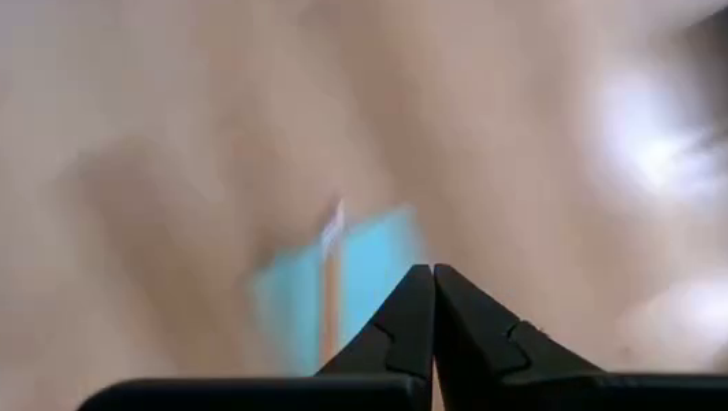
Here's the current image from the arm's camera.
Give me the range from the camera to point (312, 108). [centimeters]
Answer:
approximately 23.7cm
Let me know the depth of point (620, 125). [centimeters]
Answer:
approximately 29.9cm
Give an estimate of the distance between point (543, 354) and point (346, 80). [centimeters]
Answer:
approximately 20.5cm
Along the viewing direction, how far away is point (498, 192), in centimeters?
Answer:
approximately 26.8cm
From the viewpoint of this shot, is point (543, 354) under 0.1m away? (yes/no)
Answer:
yes
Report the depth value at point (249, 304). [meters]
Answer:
approximately 0.224m
